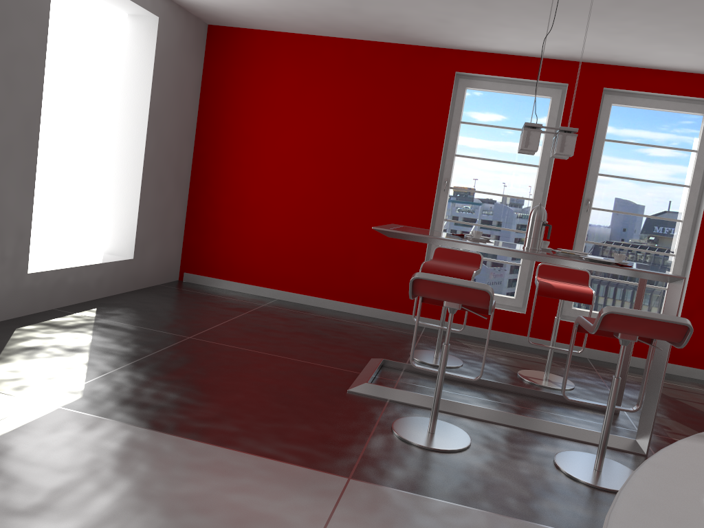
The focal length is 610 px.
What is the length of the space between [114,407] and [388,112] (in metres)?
3.84

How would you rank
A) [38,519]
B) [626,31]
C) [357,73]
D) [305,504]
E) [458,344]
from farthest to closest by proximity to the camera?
[357,73] > [458,344] > [626,31] > [305,504] > [38,519]

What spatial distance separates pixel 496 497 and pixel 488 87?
4094 millimetres

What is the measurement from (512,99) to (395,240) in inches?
66.8

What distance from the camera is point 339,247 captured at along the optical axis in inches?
235

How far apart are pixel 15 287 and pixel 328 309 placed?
9.27ft

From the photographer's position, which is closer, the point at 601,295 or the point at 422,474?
the point at 422,474

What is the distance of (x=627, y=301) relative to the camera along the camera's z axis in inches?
220

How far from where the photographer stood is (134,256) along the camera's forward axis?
18.0 feet

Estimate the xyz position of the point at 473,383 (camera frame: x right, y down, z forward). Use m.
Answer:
(0.84, 0.83, 4.21)

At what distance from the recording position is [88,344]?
3826mm

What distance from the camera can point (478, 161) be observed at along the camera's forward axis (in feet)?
18.9

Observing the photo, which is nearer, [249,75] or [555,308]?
[555,308]

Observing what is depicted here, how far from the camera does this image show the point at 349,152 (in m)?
5.88

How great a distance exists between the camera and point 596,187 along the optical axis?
555cm

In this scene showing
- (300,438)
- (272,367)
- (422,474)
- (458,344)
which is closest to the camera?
(422,474)

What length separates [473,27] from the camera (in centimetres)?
485

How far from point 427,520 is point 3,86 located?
137 inches

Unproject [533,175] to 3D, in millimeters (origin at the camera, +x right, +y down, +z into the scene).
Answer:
(1689, -820, 5662)

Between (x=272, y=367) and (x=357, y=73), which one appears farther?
(x=357, y=73)

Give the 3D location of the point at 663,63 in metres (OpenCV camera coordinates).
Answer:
(2.58, -1.66, 5.05)

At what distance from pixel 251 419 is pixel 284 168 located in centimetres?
345

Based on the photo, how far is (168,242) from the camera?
6.04 m
